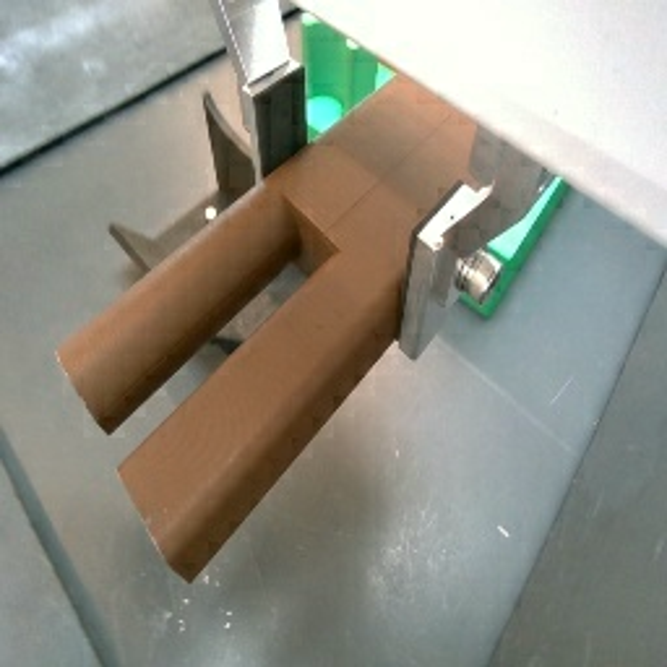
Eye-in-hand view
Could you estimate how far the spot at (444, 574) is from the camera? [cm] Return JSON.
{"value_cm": 22.7}
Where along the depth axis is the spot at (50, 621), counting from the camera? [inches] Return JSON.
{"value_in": 7.8}
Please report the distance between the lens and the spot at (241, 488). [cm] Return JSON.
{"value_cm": 10.1}
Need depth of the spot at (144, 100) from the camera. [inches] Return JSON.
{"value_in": 18.1}
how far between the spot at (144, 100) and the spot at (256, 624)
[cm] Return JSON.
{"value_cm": 43.4}
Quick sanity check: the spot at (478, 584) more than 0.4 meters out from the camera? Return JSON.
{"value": false}
